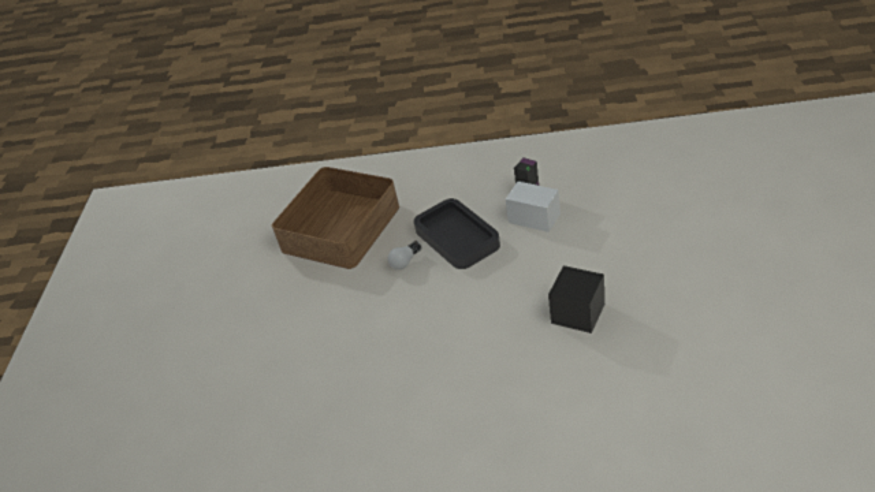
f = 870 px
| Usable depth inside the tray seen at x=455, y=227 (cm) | 0.9 cm |
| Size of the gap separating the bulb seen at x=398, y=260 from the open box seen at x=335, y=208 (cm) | 3.8 cm |
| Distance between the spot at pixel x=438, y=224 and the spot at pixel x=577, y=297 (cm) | 23.4 cm |
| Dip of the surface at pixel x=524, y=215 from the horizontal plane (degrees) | 90° |
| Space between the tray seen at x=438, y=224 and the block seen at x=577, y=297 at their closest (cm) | 10.7 cm |
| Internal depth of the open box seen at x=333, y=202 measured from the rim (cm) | 3.9 cm |
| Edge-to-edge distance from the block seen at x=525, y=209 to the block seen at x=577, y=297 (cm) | 10.3 cm |
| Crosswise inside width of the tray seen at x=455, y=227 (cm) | 5.0 cm |
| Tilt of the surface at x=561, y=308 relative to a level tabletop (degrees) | 90° |
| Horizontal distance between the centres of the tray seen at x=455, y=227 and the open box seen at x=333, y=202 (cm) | 15.1 cm |
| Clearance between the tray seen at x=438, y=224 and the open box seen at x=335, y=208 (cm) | 3.8 cm |
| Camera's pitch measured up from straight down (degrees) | 48° |
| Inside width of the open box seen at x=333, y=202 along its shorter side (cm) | 10.6 cm |
